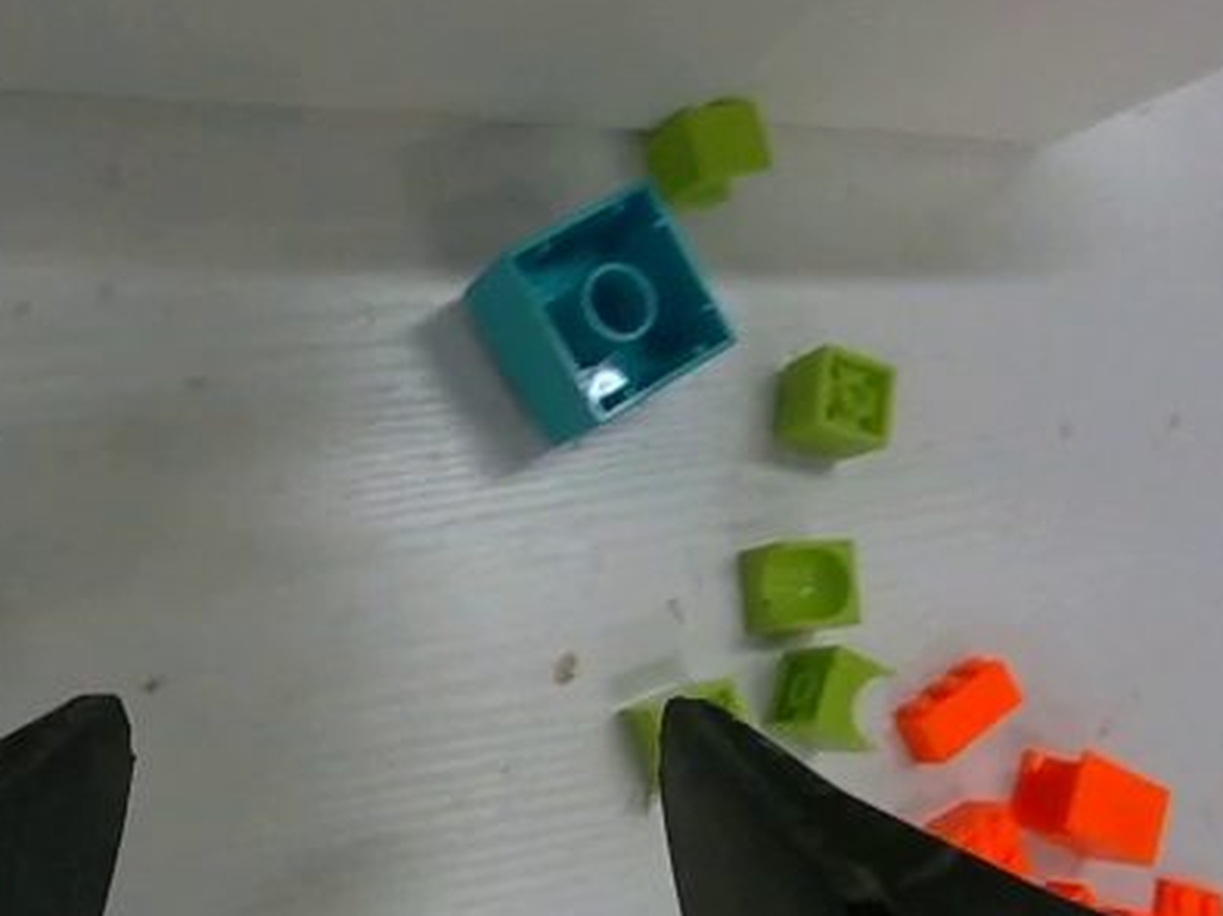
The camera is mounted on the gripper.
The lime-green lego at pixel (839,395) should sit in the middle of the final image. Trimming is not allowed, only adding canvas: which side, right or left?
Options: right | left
right
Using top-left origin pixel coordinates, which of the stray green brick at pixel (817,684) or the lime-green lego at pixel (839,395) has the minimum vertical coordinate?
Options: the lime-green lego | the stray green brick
the lime-green lego
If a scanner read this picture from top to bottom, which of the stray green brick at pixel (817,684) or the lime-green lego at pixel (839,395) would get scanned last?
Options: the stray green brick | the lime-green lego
the stray green brick
